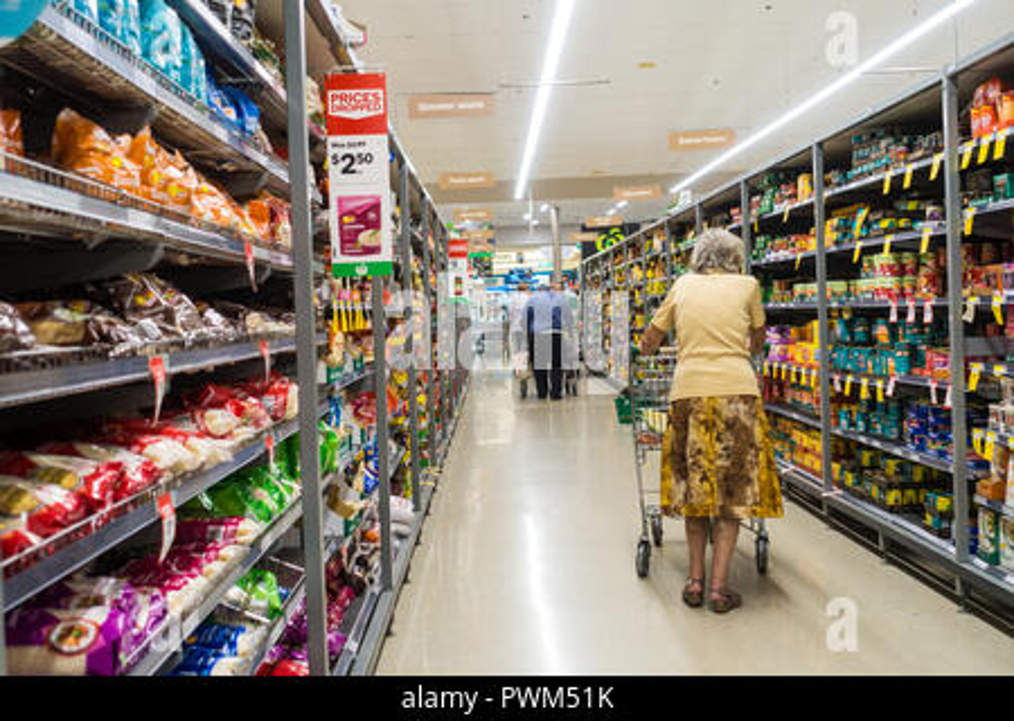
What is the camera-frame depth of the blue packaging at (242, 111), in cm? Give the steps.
Edges: (218, 91), (260, 124)
Physical span parallel to the image plane ≈ 15.8 cm
Span in the image = √((260 - 218)² + (124 - 91)²) = 53 px
Focal length ≈ 740 px
Distance = focal length × physical span / span in the image = 740 × 15.8 / 53 = 220.6 cm
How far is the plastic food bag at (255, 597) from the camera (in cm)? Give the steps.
Edges: (226, 594), (285, 594)
Physical span parallel to the image plane ≈ 16.2 cm
Span in the image = 285 - 226 = 59 px
Distance = focal length × physical span / span in the image = 740 × 16.2 / 59 = 203.2 cm
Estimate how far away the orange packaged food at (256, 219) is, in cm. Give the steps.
Edges: (259, 198), (263, 240)
Physical span parallel to the image plane ≈ 13.2 cm
Span in the image = √((263 - 259)² + (240 - 198)²) = 42 px
Distance = focal length × physical span / span in the image = 740 × 13.2 / 42 = 232.6 cm
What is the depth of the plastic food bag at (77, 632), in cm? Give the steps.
Edges: (6, 622), (164, 622)
Physical span parallel to the image plane ≈ 26.7 cm
Span in the image = 164 - 6 = 158 px
Distance = focal length × physical span / span in the image = 740 × 26.7 / 158 = 125.1 cm
